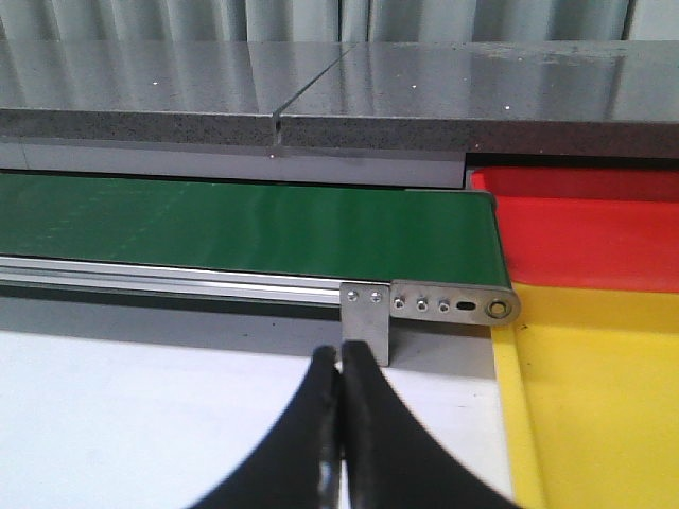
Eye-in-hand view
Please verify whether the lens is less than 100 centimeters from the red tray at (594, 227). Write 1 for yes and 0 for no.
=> 1
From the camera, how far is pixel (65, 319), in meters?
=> 0.433 meters.
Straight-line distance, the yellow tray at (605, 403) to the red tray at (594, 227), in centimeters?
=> Looks like 26.2 centimeters.
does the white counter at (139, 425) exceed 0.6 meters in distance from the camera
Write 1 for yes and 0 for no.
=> 0
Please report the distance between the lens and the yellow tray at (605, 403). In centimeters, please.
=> 33.0 centimeters or so.
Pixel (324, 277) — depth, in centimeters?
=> It's roughly 34.7 centimeters from the lens.
